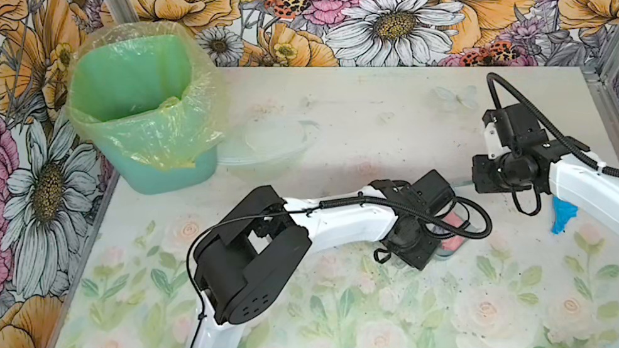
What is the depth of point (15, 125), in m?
0.775
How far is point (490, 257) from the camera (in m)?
0.920
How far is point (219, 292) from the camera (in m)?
0.506
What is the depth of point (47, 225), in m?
0.853
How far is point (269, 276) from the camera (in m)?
0.494
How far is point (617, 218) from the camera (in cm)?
55.0
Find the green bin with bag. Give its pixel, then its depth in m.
(151, 95), 1.000 m
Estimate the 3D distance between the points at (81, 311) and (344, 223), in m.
0.584
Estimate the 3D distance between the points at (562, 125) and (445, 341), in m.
0.440
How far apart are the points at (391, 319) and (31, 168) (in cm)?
67.1
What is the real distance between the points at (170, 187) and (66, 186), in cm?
18.8
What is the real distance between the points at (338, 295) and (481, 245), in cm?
29.2
